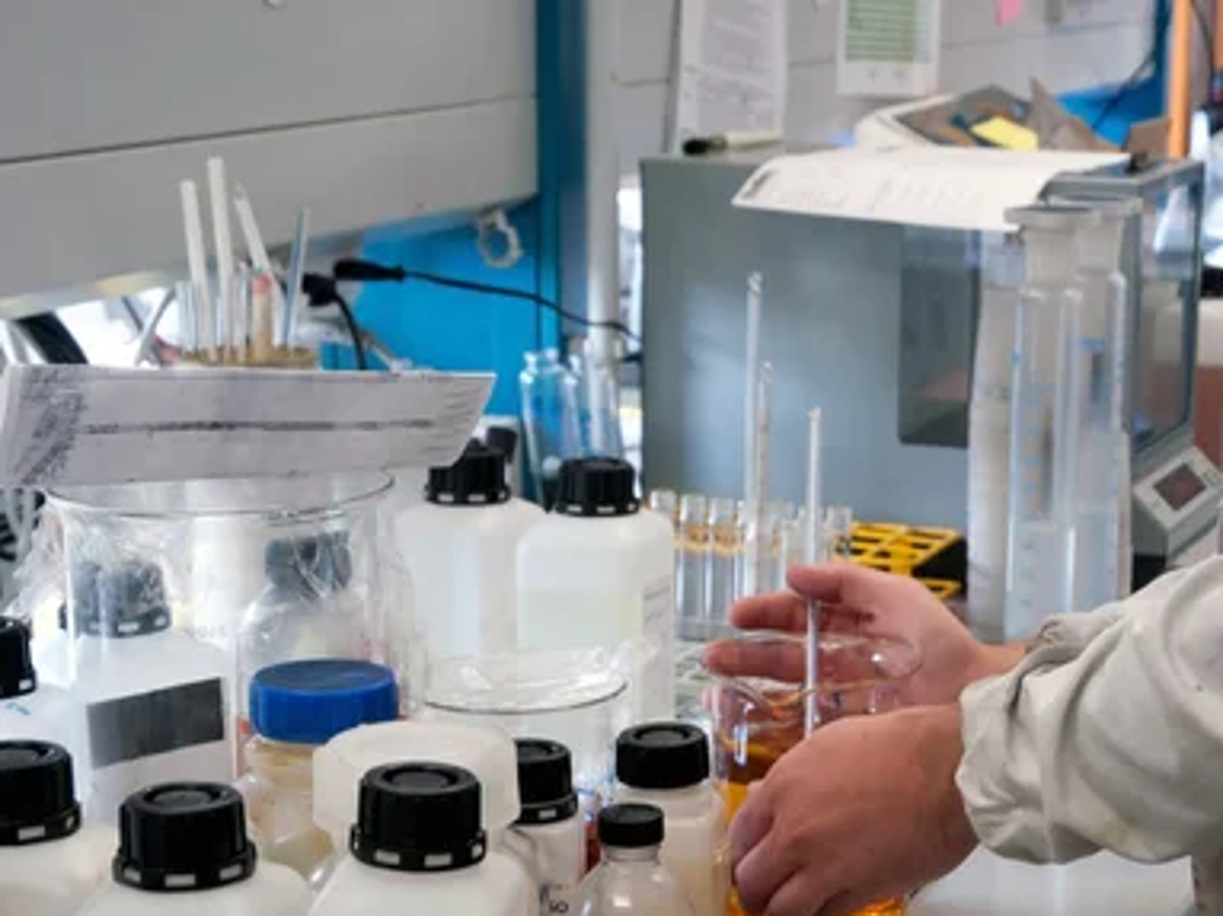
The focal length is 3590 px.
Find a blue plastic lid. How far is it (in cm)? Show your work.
Pixel: (320, 700)
Edges: (250, 706), (394, 690)
Span in the image = sqrt((394 - 250)^2 + (706 - 690)^2) = 145 px
Real span: about 6.3 cm
Distance from the camera = focal length * real span / span in the image = 3590 * 6.3 / 145 = 156.0 cm
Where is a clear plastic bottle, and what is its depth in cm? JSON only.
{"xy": [554, 863], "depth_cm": 161.9}
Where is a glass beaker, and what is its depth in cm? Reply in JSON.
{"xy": [783, 722], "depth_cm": 189.8}
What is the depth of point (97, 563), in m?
1.696
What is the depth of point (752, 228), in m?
2.489
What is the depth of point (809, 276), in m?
2.471
